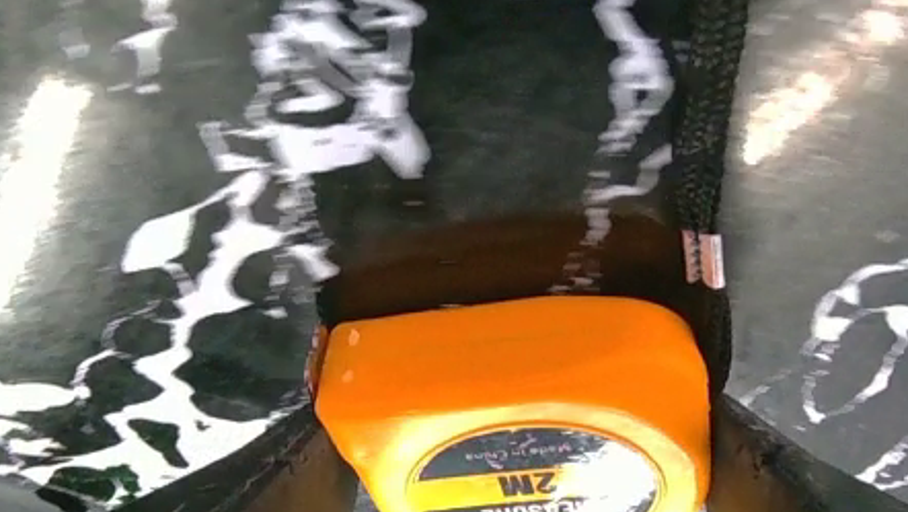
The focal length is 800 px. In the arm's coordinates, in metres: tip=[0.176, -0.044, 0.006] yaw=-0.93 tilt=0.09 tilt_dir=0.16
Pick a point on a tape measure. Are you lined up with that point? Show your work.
Tape measure: pixel (522, 434)
Going straight down, the gripper lands at: (526, 407)
Gap right in the picture ≈ -0.002 m
Gap up in the picture ≈ 0.019 m (as if seen from straight overhead; perspective puts the point's pixel below the landing spot)
Picture right, in the arm's axes = (cos(yaw), sin(yaw)) = (cos(-0.93), sin(-0.93)) = (0.598, -0.802)
Picture up, in the arm's axes = (-sin(yaw), cos(yaw)) = (0.802, 0.598)
Move = gap right × picture right + gap up × picture up = -0.002 × (0.598, -0.802) + 0.019 × (0.802, 0.598) = (0.014, 0.013) m
Target = tip + move = (0.176, -0.044) + (0.014, 0.013) = (0.190, -0.031) m
Distance to move = √(0.014² + 0.013²) = 0.019 m
Lined up (within 0.02 m)? 0.019 < 0.02, so yes
